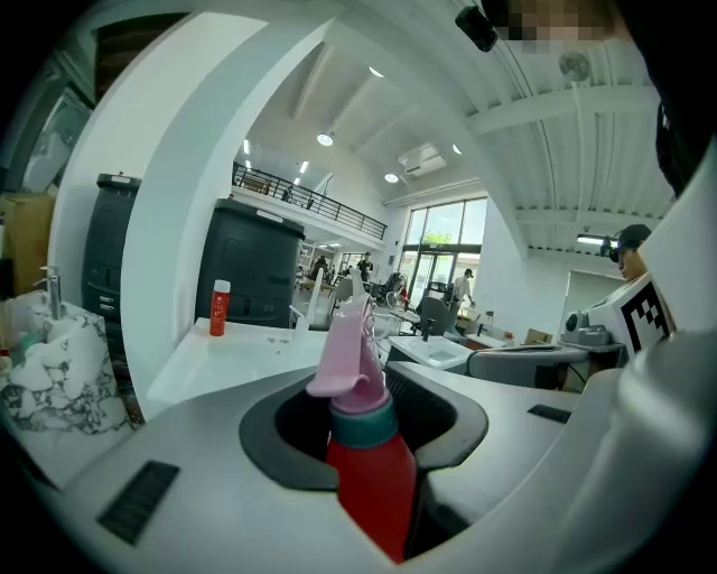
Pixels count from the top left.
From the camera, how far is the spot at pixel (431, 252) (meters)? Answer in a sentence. Along the camera's viewing axis, the spot at pixel (431, 252) is 5.78 m out.
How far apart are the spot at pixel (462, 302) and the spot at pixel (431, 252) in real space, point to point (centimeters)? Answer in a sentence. A string stretched from the spot at pixel (462, 302) to the spot at pixel (431, 252) would measure 251 cm.
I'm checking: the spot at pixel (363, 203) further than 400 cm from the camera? yes
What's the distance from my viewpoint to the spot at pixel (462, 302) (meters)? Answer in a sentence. Looking through the camera, the spot at pixel (462, 302) is about 3.86 m away.
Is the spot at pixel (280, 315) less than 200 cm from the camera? yes
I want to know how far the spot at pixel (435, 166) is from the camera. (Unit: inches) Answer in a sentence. The spot at pixel (435, 166) is at a depth of 186 in.
